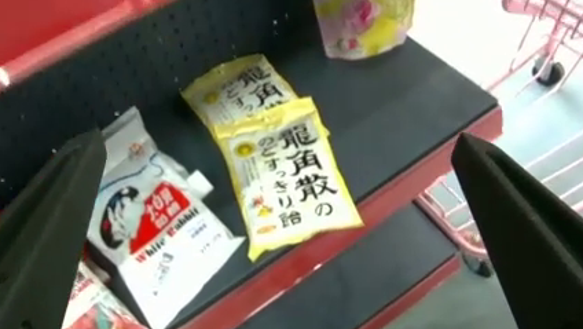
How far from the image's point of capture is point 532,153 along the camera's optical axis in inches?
44.96

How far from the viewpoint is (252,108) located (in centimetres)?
61.7

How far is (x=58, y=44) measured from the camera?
16.8 cm

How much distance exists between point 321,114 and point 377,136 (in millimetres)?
82

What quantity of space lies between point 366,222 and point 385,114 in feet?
0.495

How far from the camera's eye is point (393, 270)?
91.2 centimetres

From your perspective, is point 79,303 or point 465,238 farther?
point 465,238

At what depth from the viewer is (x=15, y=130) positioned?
0.535 m

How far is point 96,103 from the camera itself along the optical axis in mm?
585

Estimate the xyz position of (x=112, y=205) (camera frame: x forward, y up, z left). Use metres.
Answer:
(0.515, -0.049, 0.210)

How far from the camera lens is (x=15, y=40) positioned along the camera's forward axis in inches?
6.28

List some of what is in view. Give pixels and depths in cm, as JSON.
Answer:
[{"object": "yellow snack bag", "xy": [290, 174], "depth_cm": 55.1}, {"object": "white snack bag", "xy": [153, 222], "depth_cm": 51.0}]

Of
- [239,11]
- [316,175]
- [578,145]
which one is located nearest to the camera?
[316,175]

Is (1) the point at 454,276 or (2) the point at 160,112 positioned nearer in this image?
(2) the point at 160,112

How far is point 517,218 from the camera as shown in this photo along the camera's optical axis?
105 mm

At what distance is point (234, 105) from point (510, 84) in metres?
0.890

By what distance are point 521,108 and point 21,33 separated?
49.31 inches

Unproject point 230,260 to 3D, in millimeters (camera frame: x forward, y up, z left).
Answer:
(514, -111, 71)
